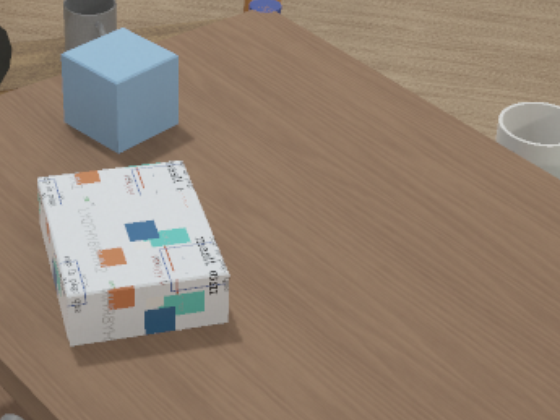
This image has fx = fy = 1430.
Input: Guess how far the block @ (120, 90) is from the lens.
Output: about 0.674 m
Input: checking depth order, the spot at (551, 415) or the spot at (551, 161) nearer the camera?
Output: the spot at (551, 415)
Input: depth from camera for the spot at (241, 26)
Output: about 0.807 m
